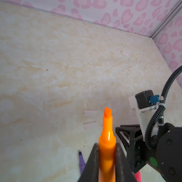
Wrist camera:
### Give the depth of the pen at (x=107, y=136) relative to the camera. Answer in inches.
3.1 in.

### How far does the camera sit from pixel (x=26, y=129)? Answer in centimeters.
24.5 cm.

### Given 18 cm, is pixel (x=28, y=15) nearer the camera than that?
No.

